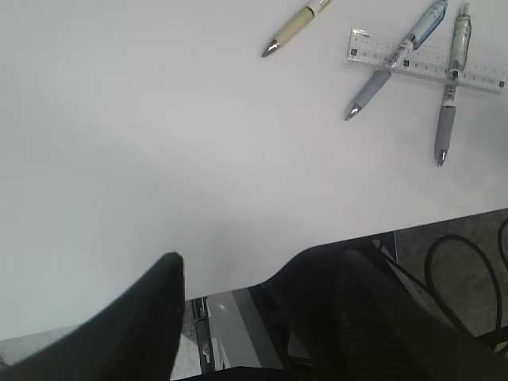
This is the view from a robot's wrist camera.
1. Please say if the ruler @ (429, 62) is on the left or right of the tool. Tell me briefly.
With respect to the fingers, the ruler @ (429, 62) is located on the right.
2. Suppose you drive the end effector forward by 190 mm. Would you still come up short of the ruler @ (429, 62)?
Yes
